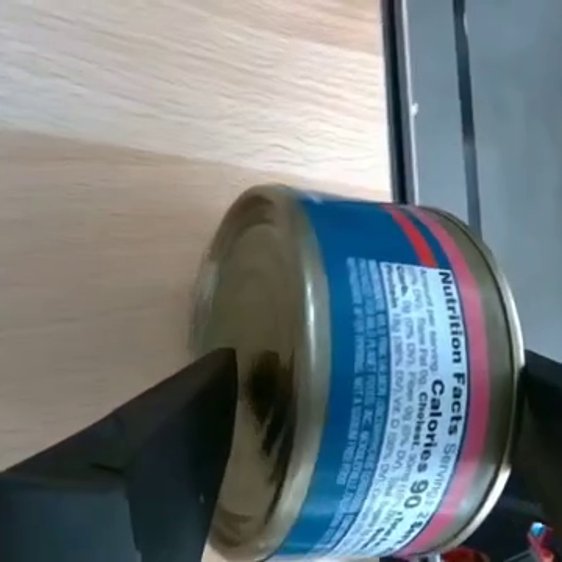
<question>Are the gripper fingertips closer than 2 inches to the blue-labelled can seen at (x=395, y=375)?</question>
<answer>Yep</answer>
